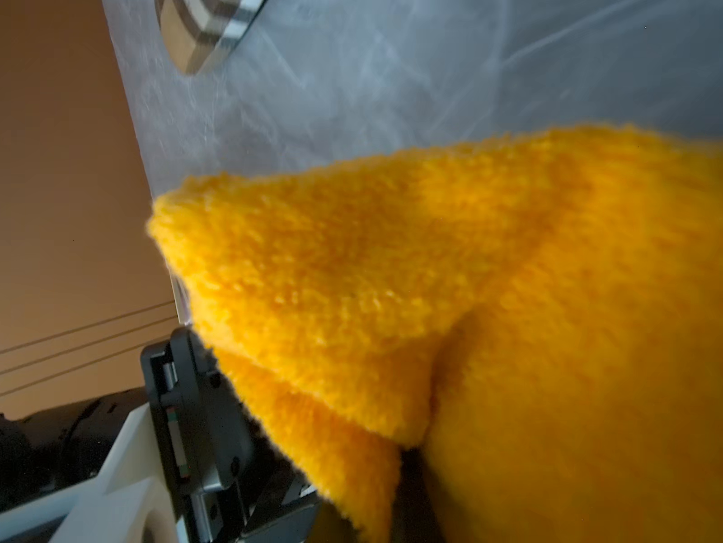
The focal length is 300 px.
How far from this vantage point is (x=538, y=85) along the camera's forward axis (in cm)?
8.2

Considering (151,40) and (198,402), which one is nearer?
(198,402)

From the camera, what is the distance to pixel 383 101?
12.7 cm

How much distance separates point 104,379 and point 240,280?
2.835 ft

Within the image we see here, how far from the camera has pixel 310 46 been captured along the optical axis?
6.08 inches

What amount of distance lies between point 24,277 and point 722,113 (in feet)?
2.891

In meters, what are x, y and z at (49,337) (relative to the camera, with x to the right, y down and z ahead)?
(-0.610, 0.121, 0.634)

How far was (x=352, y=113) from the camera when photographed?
0.467 ft

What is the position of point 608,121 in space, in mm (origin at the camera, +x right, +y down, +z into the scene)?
(61, -34, 71)

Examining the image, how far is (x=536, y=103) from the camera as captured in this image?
83mm

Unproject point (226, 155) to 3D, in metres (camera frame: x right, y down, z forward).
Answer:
(-0.119, -0.096, 0.276)

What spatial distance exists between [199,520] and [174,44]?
27.0 centimetres

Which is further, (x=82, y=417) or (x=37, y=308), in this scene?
(x=37, y=308)

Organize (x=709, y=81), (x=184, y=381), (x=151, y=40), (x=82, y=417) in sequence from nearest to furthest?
(x=709, y=81), (x=184, y=381), (x=82, y=417), (x=151, y=40)

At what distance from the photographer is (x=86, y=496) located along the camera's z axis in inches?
3.66

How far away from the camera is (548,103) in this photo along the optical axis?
0.081 meters

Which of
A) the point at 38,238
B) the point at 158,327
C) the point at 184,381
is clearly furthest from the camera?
the point at 158,327

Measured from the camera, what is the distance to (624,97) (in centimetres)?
6.9

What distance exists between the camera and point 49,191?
0.594 metres

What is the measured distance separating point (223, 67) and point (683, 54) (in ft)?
0.890

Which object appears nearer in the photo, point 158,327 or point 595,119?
point 595,119

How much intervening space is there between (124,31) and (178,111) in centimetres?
27.0

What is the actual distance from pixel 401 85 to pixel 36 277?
797mm
